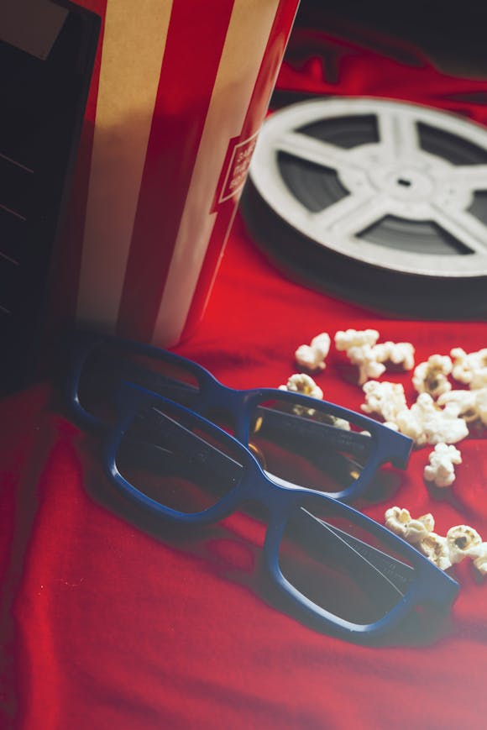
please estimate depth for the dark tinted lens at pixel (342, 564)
Approx. 50.5 cm
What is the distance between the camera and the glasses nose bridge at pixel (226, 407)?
Approx. 55.2 cm
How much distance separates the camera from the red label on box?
Approx. 54.1 cm
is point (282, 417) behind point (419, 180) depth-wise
No
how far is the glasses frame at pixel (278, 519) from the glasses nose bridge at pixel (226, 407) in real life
Approx. 6.4 cm
